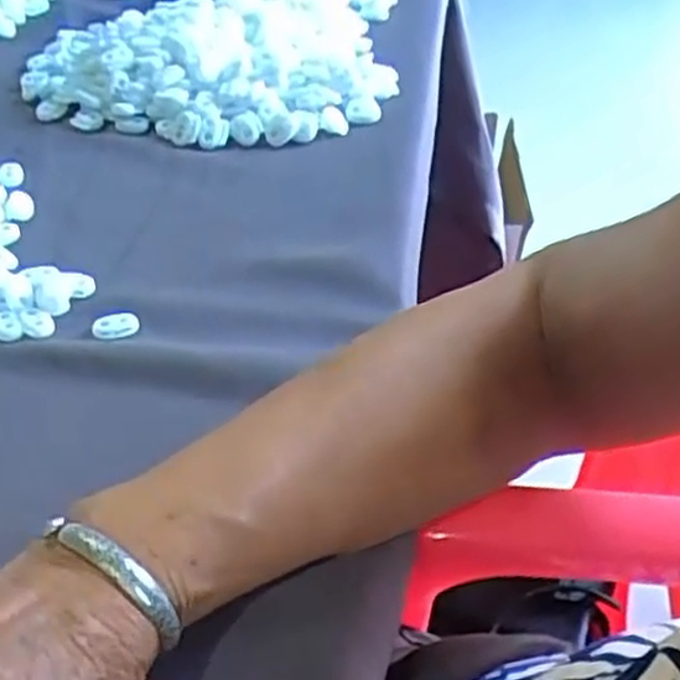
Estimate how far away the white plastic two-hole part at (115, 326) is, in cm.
42.9
